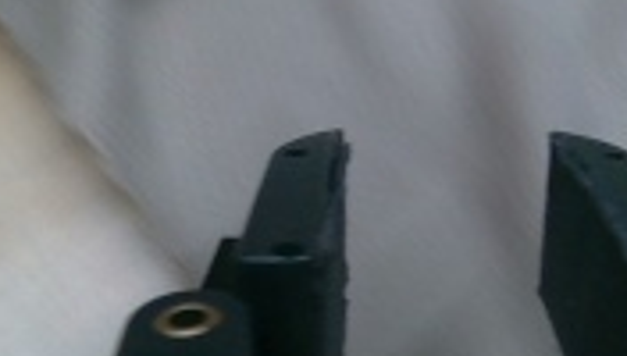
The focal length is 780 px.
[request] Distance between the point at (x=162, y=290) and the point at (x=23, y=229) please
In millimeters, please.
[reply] Roughly 29 millimeters in a straight line.
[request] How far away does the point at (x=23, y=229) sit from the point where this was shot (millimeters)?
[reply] Around 148 millimeters.
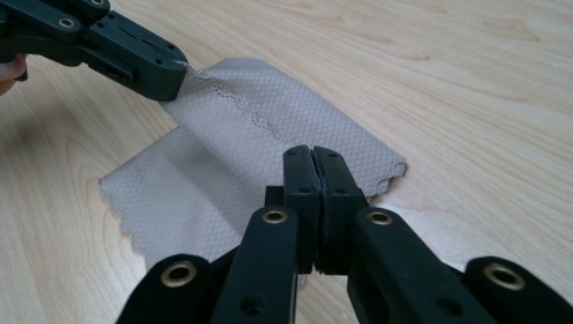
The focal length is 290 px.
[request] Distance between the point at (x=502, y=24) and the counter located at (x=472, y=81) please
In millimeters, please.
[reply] Roughly 71 millimeters in a straight line.
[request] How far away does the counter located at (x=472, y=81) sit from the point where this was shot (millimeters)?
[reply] Around 192 millimeters.
